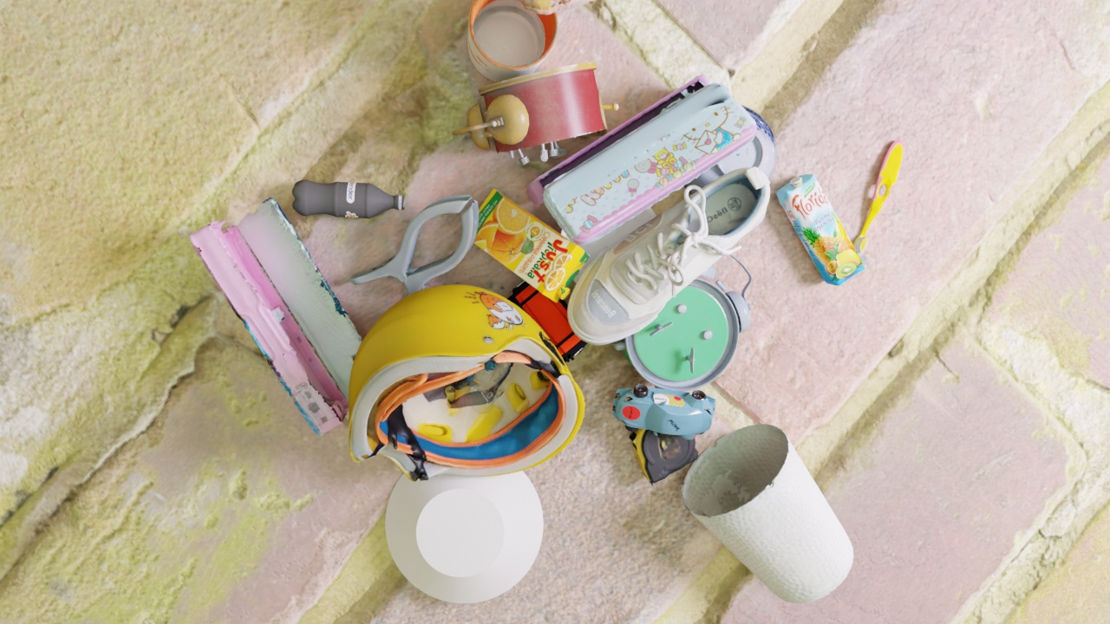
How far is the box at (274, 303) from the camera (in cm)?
79.6
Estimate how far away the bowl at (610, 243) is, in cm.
84.9
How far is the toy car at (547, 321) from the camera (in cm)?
84.8
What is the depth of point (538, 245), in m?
0.79
